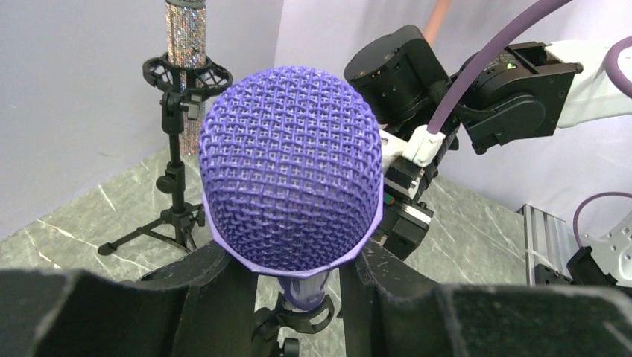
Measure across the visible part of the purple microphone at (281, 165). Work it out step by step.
Actual size ~ 4.9 cm
Edges: (209, 110), (370, 233)
Size in pixels = sqrt((370 - 209)**2 + (233 - 110)**2) = 203 px
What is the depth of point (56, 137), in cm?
43.1
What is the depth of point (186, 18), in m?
0.318
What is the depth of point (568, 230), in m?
0.715
